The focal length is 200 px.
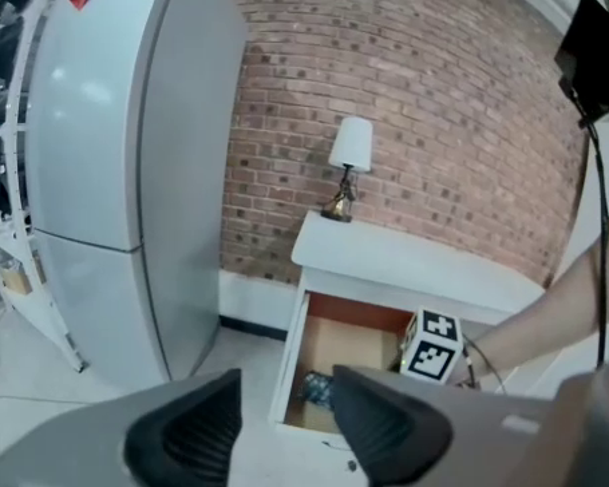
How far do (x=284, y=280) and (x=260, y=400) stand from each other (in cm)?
57.9

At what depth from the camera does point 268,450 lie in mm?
523

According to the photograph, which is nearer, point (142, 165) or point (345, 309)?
point (142, 165)

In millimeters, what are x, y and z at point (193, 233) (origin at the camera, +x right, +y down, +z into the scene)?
(-370, -41, 618)

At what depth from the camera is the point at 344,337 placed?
0.486 metres

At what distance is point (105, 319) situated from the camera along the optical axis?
383mm

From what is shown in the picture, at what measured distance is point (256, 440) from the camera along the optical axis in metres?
0.545

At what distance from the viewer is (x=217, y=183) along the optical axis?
73.8cm

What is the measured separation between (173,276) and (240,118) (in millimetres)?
699

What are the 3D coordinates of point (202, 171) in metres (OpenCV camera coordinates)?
(-0.329, -0.246, 0.607)

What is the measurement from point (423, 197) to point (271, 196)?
0.676 m

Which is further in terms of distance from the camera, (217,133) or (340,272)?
(217,133)

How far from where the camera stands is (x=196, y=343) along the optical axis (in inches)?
28.30

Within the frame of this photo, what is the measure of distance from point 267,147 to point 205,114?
317mm

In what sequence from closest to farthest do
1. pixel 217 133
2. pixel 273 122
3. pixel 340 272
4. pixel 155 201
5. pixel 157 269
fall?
pixel 340 272
pixel 155 201
pixel 157 269
pixel 217 133
pixel 273 122

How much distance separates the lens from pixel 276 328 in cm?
101.6

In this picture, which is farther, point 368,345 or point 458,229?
point 458,229

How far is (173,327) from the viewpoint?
21.16 inches

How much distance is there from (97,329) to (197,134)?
0.686 metres

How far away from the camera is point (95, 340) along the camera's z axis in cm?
41.3

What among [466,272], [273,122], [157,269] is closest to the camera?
[157,269]

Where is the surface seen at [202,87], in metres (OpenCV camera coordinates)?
(-0.277, -0.466, 0.474)

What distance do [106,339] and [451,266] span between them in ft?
3.592
